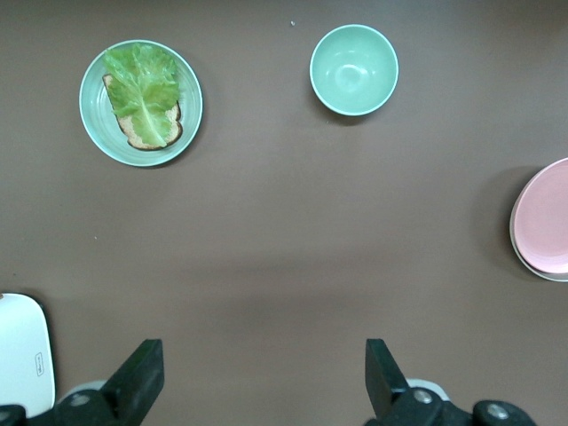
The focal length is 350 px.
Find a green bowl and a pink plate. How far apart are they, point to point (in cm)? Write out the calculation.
Green bowl: pixel (354, 70), depth ~ 55.9 cm
Pink plate: pixel (546, 217), depth ~ 57.3 cm
Difference across the image ~ 40.5 cm
Depth difference = 57.3 - 55.9 = 1.4 cm
Total distance = sqrt(difference across the image**2 + depth difference**2) = sqrt(40.5**2 + 1.4**2) = 40.5 cm
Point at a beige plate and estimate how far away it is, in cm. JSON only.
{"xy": [516, 251], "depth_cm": 56.3}
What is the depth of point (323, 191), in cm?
58.8
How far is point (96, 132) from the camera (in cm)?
56.6
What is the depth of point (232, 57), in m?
0.569
